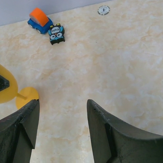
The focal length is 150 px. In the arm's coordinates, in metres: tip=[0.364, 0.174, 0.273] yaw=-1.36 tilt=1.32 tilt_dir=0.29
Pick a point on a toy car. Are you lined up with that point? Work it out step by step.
Toy car: at (39, 19)
Where the gripper would land if lowered vertically: (91, 131)
Offset right in the image ≈ -0.133 m
Offset up in the image ≈ 0.341 m
Image right, in the arm's axes = (cos(yaw), sin(yaw)) = (cos(-1.36), sin(-1.36)) = (0.209, -0.978)
Image up, in the arm's axes = (-sin(yaw), cos(yaw)) = (0.978, 0.209)
Move = offset right * image right + offset up * image up = -0.133 * (0.209, -0.978) + 0.341 * (0.978, 0.209) = (0.306, 0.201) m
Goal = tip + move = (0.364, 0.174) + (0.306, 0.201) = (0.670, 0.375) m
Distance to move = sqrt(0.306^2 + 0.201^2) = 0.366 m
Lined up (within 0.02 m)? 0.366 >= 0.02, so no
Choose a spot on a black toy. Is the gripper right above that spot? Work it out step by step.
Black toy: at (56, 34)
Where the gripper would land if lowered vertically: (91, 131)
Offset right in the image ≈ -0.088 m
Offset up in the image ≈ 0.310 m
Image right, in the arm's axes = (cos(yaw), sin(yaw)) = (cos(-1.36), sin(-1.36)) = (0.209, -0.978)
Image up, in the arm's axes = (-sin(yaw), cos(yaw)) = (0.978, 0.209)
Move = offset right * image right + offset up * image up = -0.088 * (0.209, -0.978) + 0.310 * (0.978, 0.209) = (0.285, 0.151) m
Goal = tip + move = (0.364, 0.174) + (0.285, 0.151) = (0.649, 0.325) m
Distance to move = sqrt(0.285^2 + 0.151^2) = 0.323 m
Lined up (within 0.02 m)? 0.323 >= 0.02, so no
